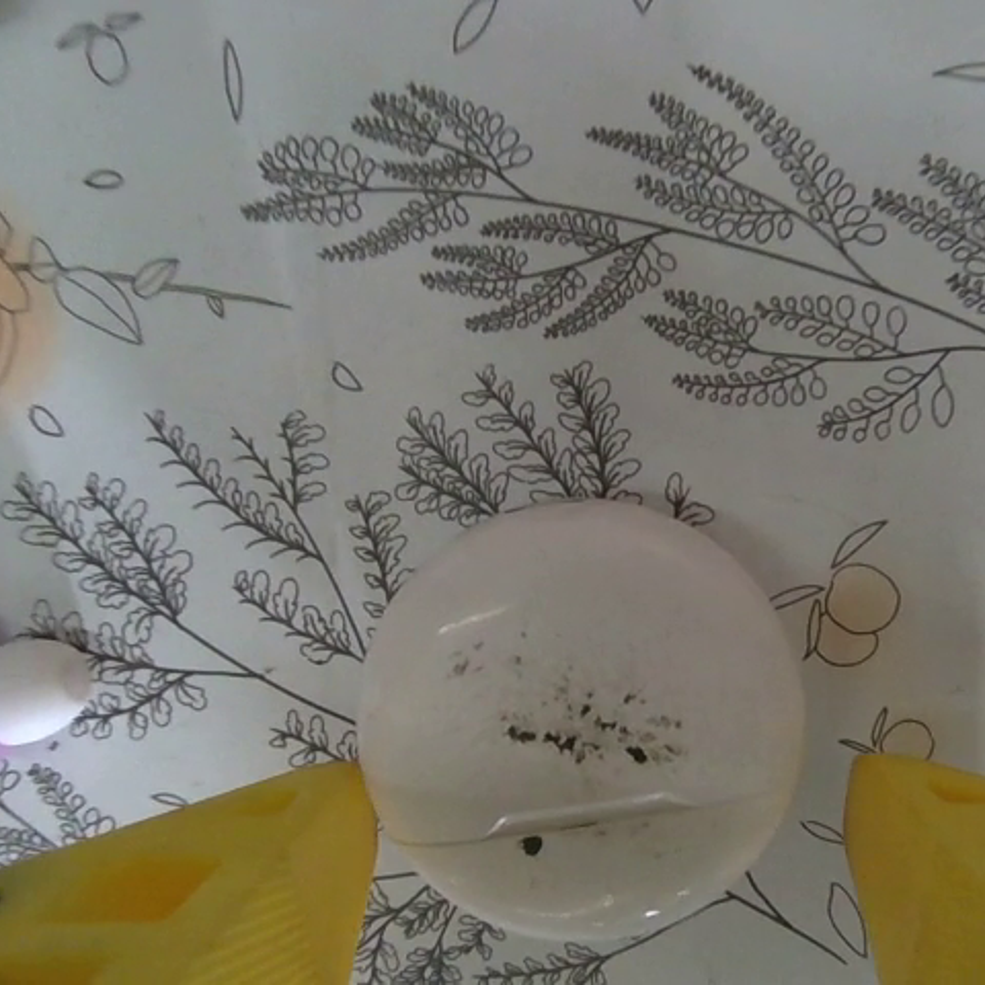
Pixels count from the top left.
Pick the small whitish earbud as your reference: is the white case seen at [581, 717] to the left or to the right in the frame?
right
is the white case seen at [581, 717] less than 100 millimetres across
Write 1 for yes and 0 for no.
1
